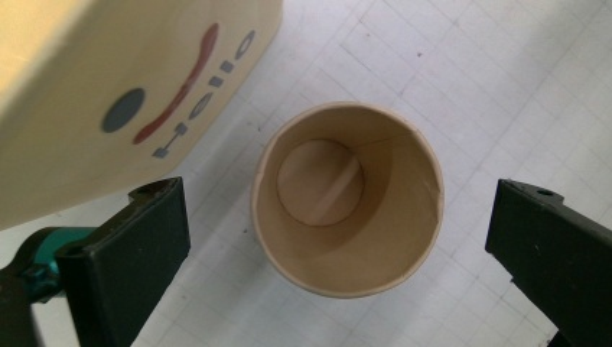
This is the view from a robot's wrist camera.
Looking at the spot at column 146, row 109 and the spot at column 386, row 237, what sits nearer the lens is the spot at column 146, row 109.
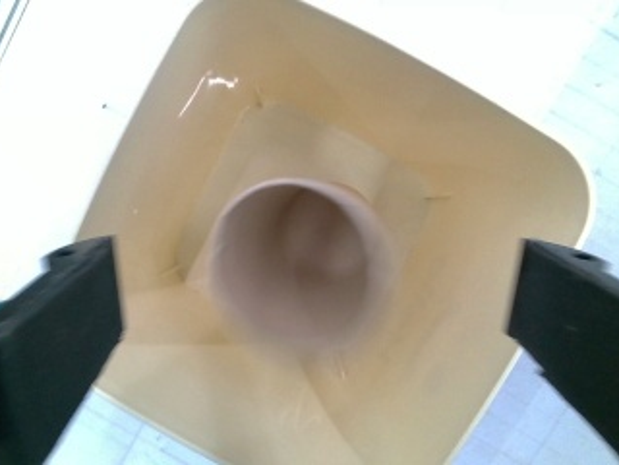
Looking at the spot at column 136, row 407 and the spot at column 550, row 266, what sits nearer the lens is the spot at column 550, row 266.
